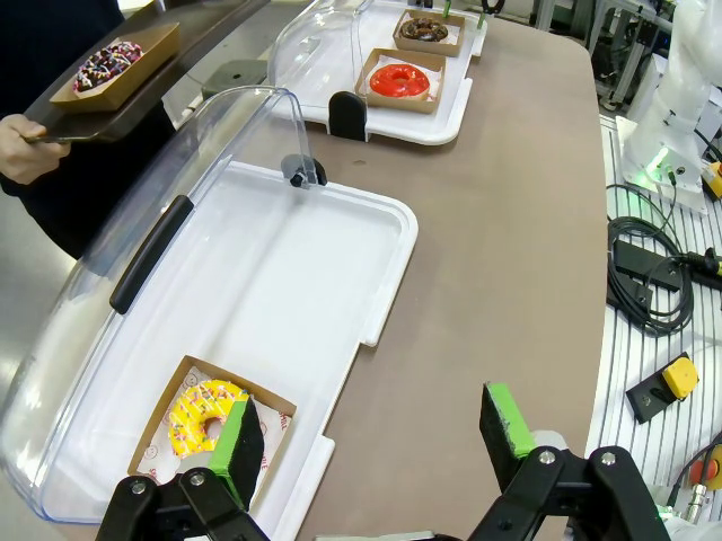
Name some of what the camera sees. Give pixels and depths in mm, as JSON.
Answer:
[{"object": "bare brown table", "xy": [508, 248], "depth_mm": 474}, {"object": "yellow donut", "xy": [201, 415], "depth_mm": 348}]

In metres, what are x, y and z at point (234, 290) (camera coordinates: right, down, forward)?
(-0.144, 0.016, 0.452)

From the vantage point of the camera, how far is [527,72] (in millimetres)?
665

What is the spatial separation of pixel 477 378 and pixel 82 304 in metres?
0.365

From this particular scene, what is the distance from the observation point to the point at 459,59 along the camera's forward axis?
0.661 metres

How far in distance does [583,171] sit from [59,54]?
2.547 ft

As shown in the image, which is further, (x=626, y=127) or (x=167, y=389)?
(x=626, y=127)

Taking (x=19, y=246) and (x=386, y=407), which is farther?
(x=19, y=246)

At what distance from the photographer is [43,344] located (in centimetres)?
24.0

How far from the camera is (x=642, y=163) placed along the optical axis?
27.79 inches

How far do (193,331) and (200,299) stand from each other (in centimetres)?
4.1

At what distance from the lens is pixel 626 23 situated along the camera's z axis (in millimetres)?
1661

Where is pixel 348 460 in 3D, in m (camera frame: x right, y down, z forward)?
(-0.012, 0.176, 0.363)

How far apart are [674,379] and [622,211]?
1.142 ft

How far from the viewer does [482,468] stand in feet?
1.162

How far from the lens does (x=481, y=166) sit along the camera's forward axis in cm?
54.1

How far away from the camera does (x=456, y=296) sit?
1.459ft

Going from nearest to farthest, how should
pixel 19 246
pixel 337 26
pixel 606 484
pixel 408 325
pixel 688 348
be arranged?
pixel 606 484, pixel 408 325, pixel 337 26, pixel 688 348, pixel 19 246
